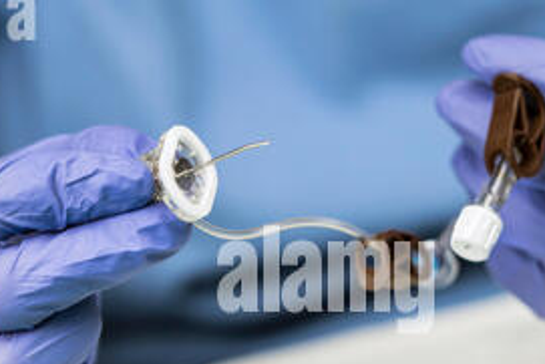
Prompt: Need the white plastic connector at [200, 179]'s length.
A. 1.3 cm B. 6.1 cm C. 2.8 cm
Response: C

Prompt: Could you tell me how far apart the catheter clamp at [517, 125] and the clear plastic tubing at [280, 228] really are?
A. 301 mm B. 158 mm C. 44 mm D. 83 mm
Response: D

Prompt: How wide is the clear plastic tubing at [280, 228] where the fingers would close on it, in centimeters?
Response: 0.3 cm

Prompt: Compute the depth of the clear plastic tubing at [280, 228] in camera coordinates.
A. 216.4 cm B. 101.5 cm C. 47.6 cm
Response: C

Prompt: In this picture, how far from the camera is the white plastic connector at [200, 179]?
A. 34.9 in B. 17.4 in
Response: B

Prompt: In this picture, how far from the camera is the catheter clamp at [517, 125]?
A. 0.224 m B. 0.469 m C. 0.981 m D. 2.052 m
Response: B

